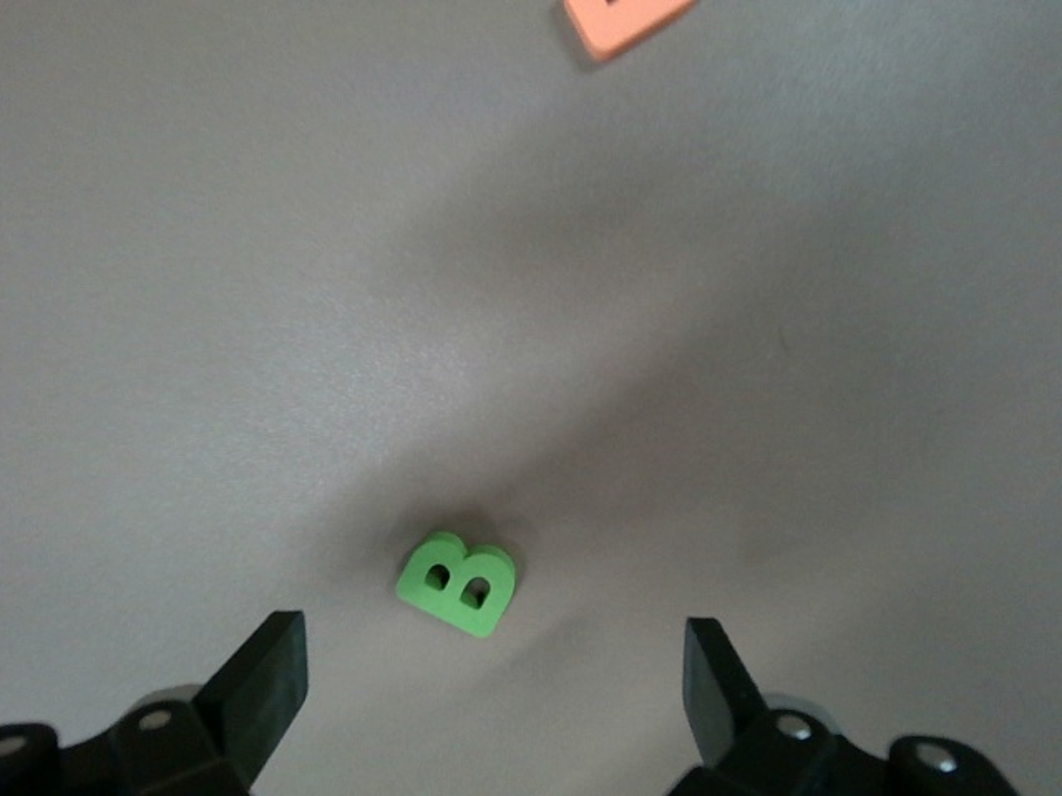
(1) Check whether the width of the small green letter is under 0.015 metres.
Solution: no
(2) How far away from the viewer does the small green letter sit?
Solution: 0.186 metres
